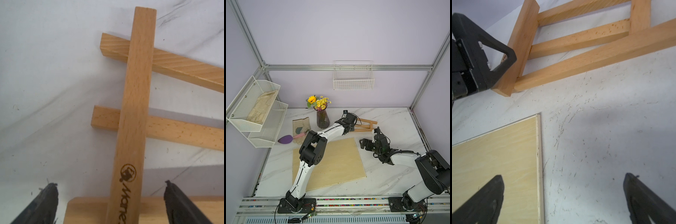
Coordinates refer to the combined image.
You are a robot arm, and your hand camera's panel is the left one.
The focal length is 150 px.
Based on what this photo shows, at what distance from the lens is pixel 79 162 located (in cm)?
14.7

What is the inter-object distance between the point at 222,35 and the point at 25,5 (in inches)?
10.11

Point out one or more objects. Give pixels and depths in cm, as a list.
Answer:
- branded ledge strip (131, 115): 11.1 cm

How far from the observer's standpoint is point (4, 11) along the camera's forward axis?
184 mm

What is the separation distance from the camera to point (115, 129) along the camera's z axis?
0.15 meters

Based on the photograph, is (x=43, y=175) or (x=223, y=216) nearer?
(x=223, y=216)

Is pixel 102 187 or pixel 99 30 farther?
pixel 99 30

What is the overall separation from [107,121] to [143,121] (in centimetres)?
4.5

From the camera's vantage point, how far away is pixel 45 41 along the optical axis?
0.18 metres

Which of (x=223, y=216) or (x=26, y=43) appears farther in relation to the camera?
(x=26, y=43)

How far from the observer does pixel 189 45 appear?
182mm

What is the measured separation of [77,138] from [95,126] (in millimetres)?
23

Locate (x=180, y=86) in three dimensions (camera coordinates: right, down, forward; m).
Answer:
(0.080, -0.028, 0.170)

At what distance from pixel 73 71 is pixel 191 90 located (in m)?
0.14

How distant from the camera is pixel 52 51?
174 mm

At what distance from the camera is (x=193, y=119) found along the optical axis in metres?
0.16

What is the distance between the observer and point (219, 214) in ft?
0.39

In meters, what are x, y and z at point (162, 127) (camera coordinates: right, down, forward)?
(0.049, 0.014, 0.143)
